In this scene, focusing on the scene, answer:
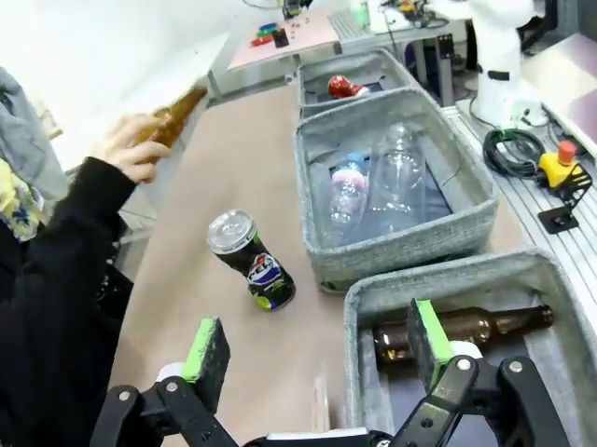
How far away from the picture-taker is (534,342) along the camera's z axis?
282mm

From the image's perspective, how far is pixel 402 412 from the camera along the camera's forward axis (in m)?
0.286

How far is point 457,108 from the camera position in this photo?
852 millimetres

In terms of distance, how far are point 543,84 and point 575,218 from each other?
488 millimetres

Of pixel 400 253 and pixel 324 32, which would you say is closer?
pixel 400 253

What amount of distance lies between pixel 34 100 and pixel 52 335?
1.757 metres

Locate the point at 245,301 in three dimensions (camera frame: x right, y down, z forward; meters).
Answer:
(-0.070, 0.097, 0.440)

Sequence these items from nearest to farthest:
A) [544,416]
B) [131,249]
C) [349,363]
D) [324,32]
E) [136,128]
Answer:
[544,416], [349,363], [136,128], [324,32], [131,249]

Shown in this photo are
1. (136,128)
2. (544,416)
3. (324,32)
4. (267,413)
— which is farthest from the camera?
(324,32)

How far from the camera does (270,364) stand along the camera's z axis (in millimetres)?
366

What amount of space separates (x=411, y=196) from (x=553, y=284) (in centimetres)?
20.7

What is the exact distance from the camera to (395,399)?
0.977 ft

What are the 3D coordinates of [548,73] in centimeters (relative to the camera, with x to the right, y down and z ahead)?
(75.1, -46.9, 74.1)

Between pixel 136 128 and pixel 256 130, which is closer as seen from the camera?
pixel 136 128

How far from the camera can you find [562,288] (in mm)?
252

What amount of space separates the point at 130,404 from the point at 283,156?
0.608 m

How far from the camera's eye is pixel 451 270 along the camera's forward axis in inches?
11.97

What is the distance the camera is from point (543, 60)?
77.7 cm

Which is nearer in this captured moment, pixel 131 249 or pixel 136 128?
pixel 136 128

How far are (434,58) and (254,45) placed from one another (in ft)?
3.769

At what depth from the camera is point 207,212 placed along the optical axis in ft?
1.962

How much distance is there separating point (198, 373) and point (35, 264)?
0.341 m

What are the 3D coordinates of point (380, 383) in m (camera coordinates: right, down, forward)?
(0.083, 0.157, 0.313)
